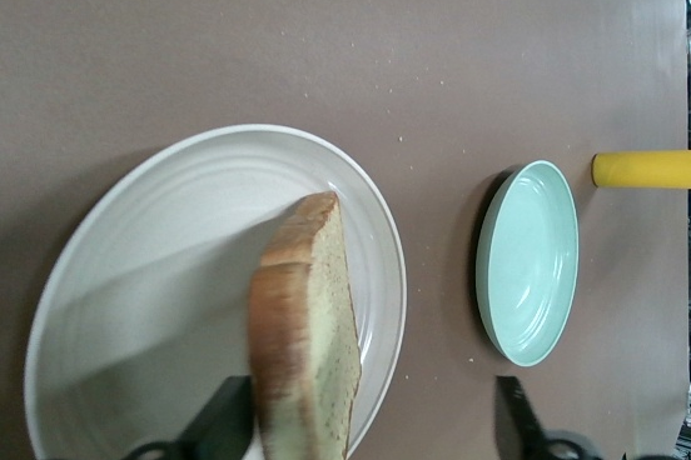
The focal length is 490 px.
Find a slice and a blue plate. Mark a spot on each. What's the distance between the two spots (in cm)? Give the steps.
Slice: pixel (302, 323), depth ≈ 13.4 cm
Blue plate: pixel (527, 260), depth ≈ 51.0 cm
Offset in the image plane ≈ 15.9 cm
Depth offset = 51.0 − 13.4 = 37.6 cm
Total distance = √(offset in the image plane² + depth offset²) = √(15.9² + 37.6²) = 40.8 cm
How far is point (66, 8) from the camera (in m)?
0.192
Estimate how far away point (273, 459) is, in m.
0.139
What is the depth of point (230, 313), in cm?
24.3
